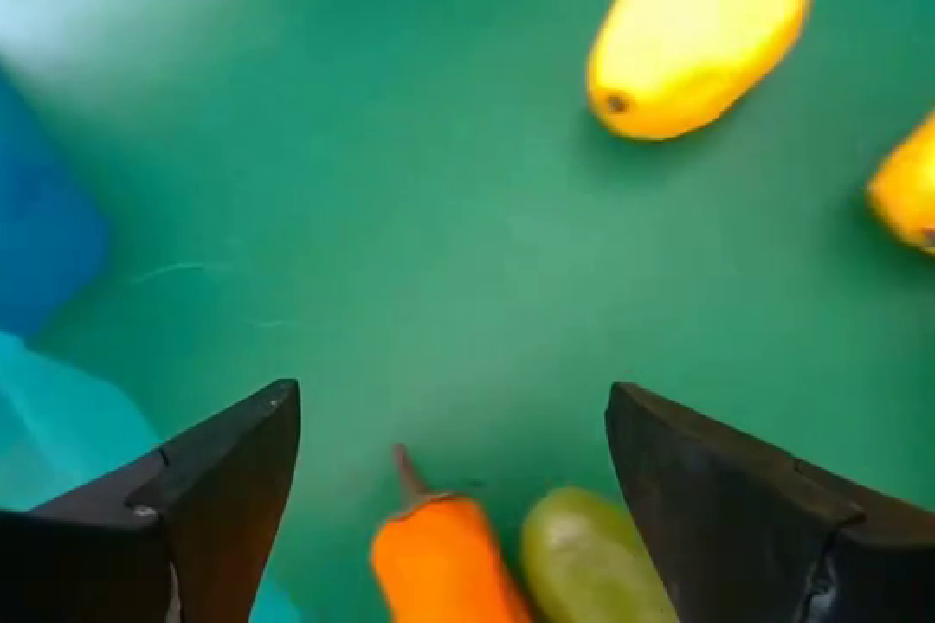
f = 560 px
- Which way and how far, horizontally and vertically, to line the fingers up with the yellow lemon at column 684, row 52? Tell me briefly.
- Just 3.3 inches right and 2.9 inches up.
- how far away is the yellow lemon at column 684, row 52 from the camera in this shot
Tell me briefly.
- It's about 7.0 inches away.
